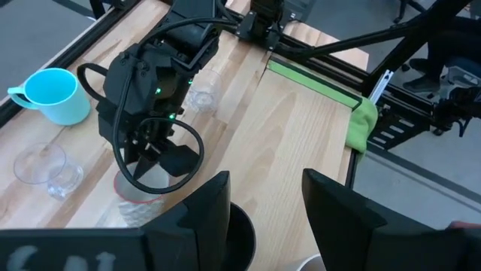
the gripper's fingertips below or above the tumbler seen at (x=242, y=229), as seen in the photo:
above
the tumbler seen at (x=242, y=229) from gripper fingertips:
155 millimeters
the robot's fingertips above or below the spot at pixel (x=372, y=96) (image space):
below
